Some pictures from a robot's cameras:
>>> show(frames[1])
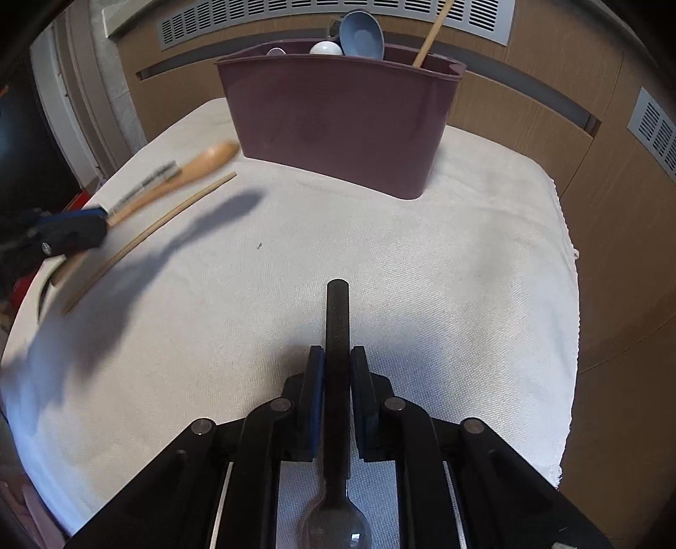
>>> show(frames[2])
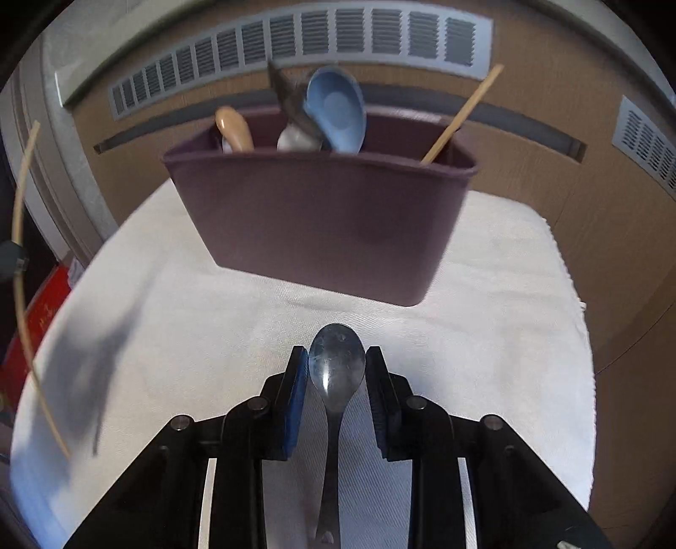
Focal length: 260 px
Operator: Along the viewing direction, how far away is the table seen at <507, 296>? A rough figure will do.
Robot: Around 6 inches
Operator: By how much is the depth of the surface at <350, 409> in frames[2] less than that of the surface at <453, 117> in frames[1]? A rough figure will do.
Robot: 5 inches
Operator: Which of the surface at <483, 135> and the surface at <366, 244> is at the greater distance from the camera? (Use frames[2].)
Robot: The surface at <483, 135>
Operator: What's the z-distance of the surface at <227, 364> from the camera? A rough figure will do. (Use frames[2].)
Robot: Around 6 inches
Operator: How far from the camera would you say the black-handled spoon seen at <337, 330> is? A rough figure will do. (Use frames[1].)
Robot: Around 5 inches
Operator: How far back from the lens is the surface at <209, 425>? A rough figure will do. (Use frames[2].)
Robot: Around 3 inches
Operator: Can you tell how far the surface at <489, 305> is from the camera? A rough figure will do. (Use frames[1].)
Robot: Around 5 inches
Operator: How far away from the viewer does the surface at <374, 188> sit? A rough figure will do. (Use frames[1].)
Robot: Around 8 inches
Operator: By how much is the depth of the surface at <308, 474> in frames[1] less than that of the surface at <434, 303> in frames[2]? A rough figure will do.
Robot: 3 inches
